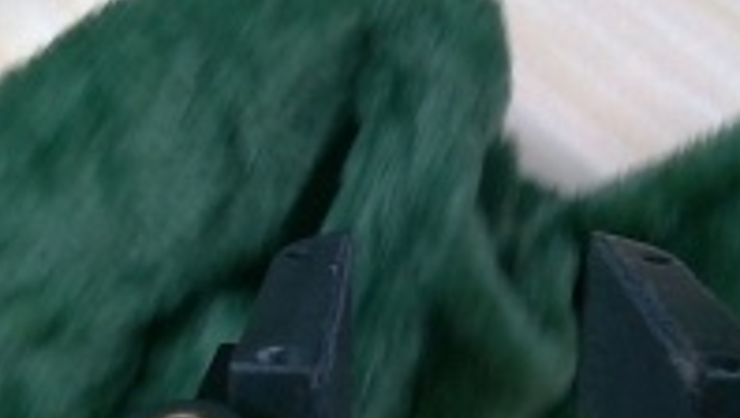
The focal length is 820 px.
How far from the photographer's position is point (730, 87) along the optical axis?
23.4cm

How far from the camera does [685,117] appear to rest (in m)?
0.228

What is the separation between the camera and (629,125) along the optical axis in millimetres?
226

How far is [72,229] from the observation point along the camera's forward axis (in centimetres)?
15.6

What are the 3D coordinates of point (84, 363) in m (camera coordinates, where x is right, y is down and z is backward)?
(-0.054, 0.029, -0.152)

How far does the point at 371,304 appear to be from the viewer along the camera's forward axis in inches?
5.35

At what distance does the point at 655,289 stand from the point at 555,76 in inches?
6.23

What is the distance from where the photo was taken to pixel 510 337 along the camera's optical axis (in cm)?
14.1

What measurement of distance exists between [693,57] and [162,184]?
0.539 feet

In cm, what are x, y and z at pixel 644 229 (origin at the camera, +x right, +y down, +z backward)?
(5.4, 0.4, -15.8)

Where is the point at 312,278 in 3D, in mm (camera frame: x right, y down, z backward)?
(-6, 8, -90)

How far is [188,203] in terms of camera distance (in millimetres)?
155

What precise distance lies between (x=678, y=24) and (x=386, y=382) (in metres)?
0.166

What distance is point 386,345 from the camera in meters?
0.138

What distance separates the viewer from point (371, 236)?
0.461 feet

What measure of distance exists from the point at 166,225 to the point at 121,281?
0.044 feet

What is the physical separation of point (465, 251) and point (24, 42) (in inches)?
6.71

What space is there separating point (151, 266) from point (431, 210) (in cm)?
5.5
